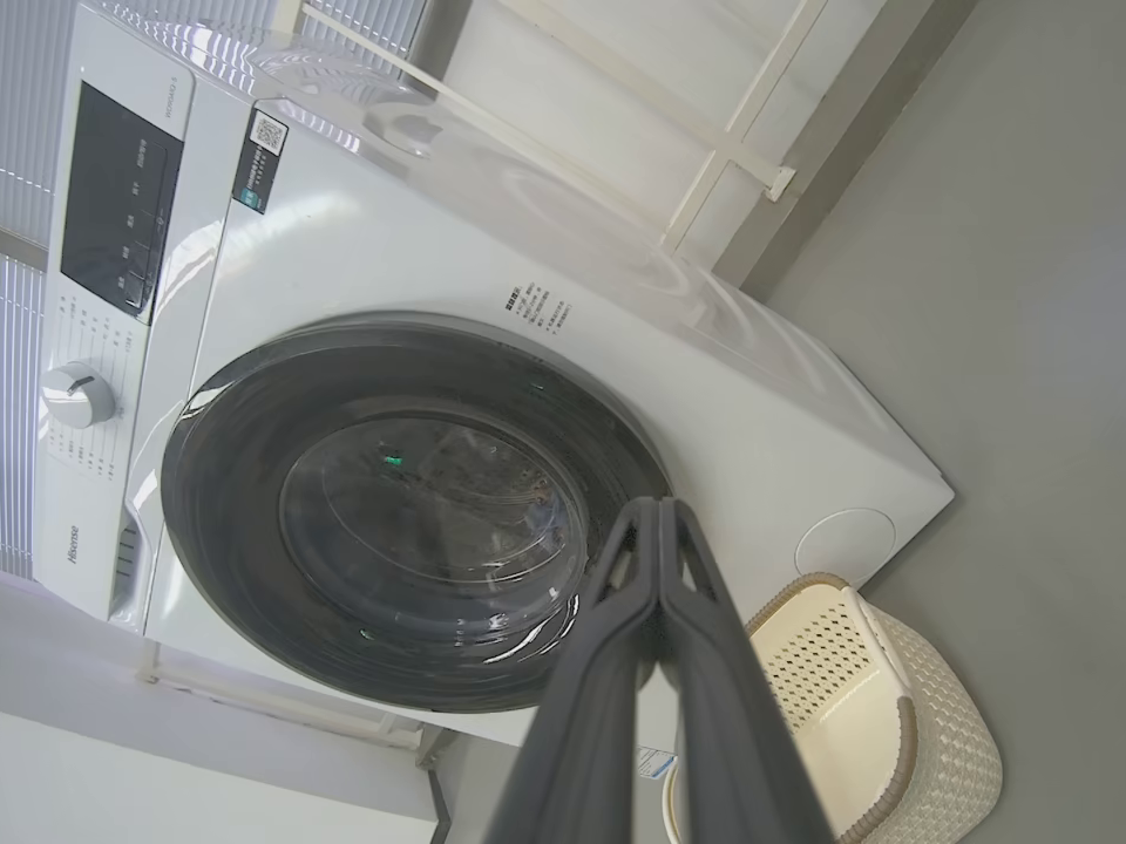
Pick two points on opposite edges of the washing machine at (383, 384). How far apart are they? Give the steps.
Physical size ≈ 76.1 cm
Edges: (45, 289), (912, 534)
Size in the image = √((912 − 45)² + (534 − 289)²) = 901 px
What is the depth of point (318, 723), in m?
1.442
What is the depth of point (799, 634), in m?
0.553
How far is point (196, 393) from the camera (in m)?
0.423
